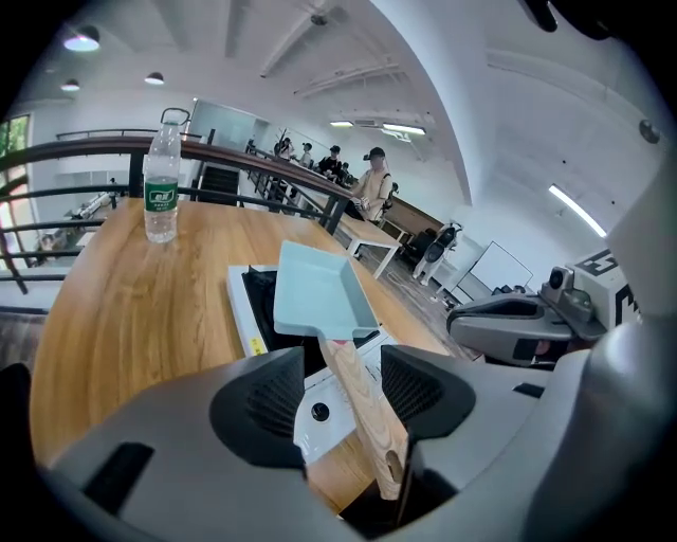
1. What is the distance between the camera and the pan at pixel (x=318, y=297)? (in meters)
Roughly 0.285 meters.
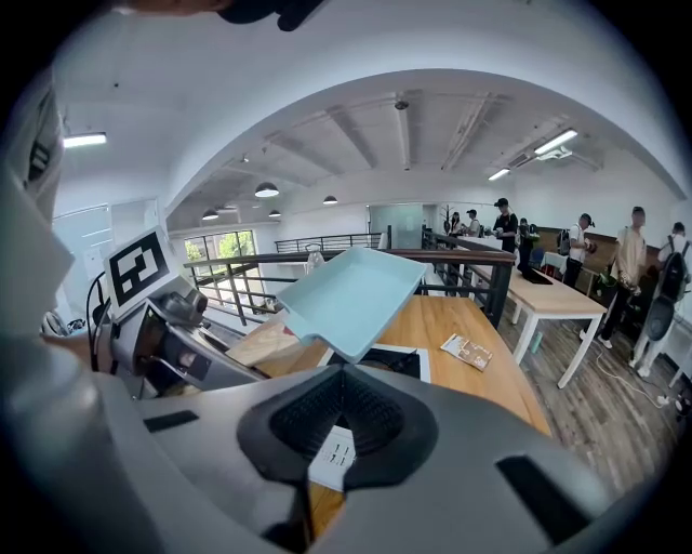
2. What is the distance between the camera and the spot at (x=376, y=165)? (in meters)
Roughly 4.853 meters.
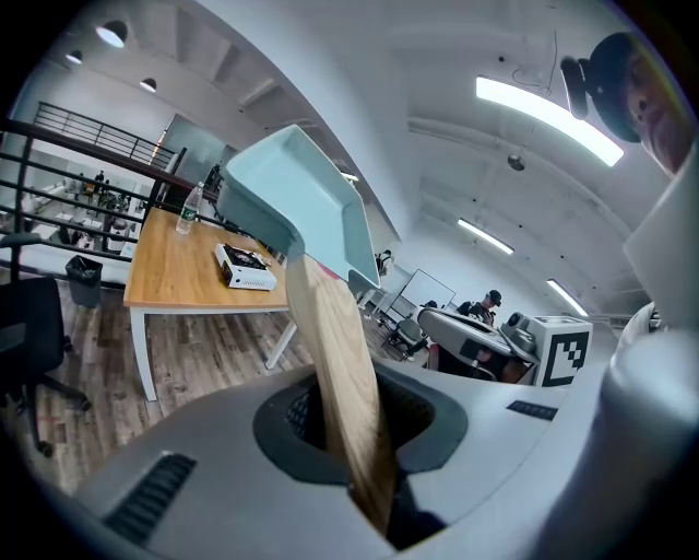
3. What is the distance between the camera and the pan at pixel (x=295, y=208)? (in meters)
Roughly 0.166 meters.
